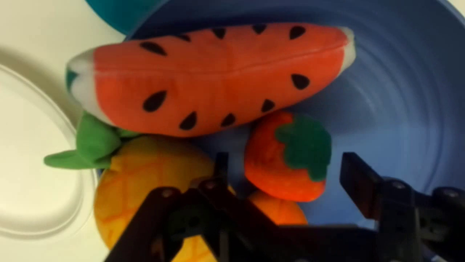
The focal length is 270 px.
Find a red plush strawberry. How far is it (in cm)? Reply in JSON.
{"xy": [269, 164], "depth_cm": 16.2}
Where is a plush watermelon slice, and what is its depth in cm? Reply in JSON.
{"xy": [225, 80], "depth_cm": 12.6}
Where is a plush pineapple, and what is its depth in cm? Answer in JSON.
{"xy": [145, 182], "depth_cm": 14.3}
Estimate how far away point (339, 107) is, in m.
0.18
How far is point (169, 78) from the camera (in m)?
0.12
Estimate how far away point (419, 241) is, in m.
0.08
